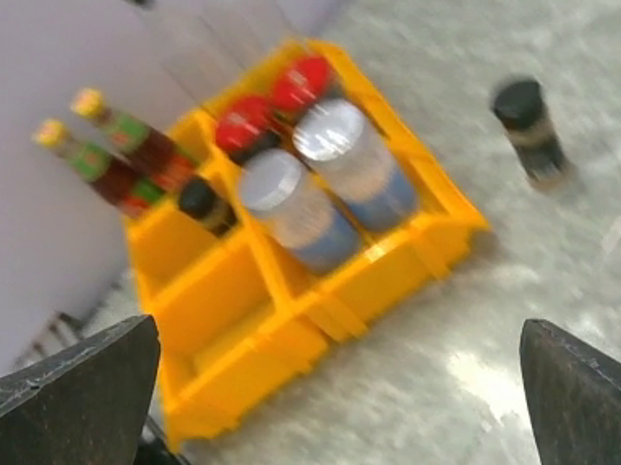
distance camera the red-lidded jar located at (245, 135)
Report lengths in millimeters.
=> Around 587 millimeters.
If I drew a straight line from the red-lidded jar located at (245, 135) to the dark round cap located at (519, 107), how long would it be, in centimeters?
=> Around 24.9 centimeters.
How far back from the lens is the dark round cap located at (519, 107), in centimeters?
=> Around 48.4 centimeters.
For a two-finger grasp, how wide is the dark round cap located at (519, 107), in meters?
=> Around 0.037 meters.
